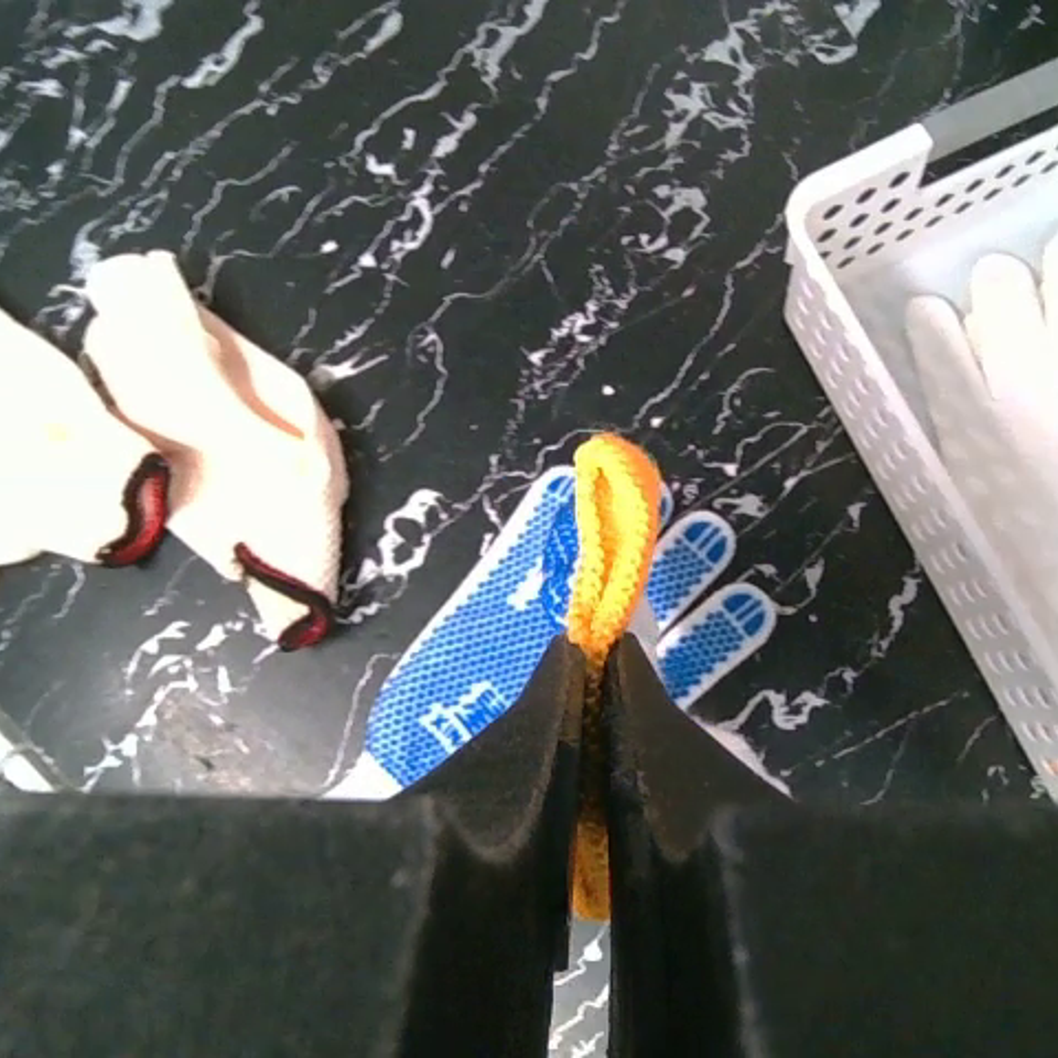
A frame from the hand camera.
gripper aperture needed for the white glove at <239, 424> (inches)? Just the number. 2.8
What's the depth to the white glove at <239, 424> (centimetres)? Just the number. 37.3
